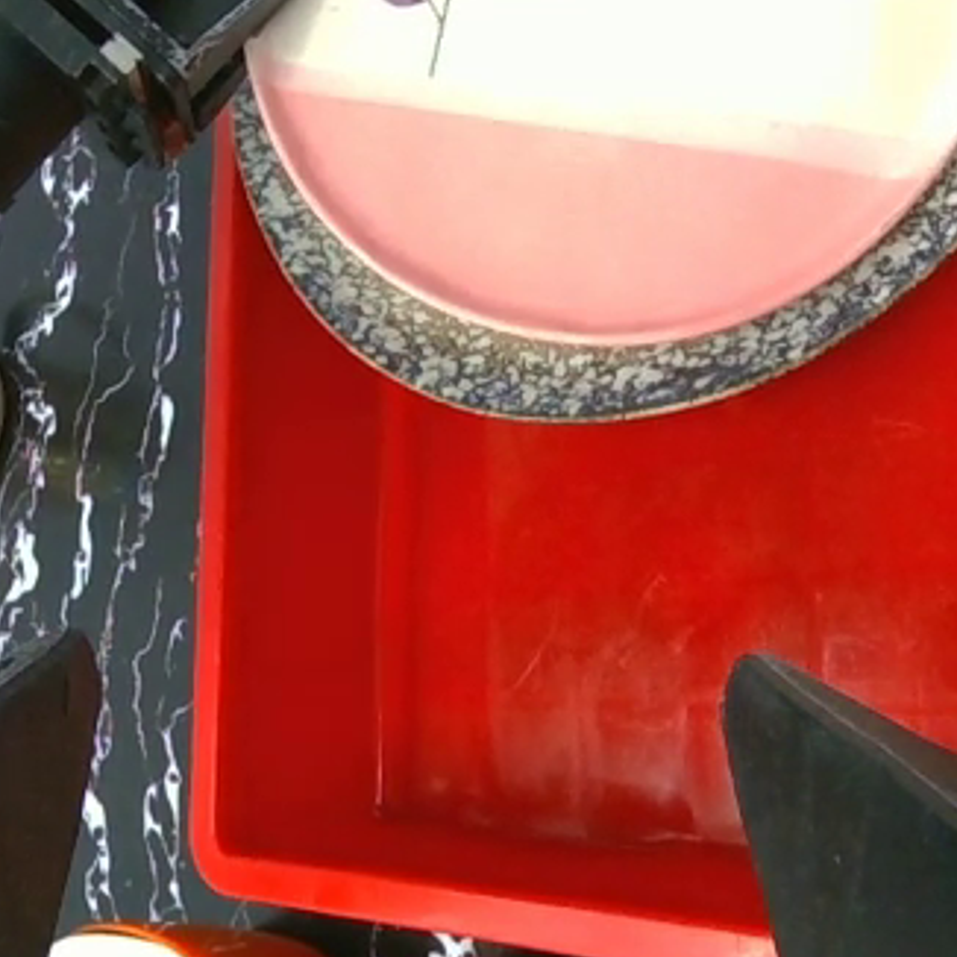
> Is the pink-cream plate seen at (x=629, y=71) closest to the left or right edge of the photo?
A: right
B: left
A
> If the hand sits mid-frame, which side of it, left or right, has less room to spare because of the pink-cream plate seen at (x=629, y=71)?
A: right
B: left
A
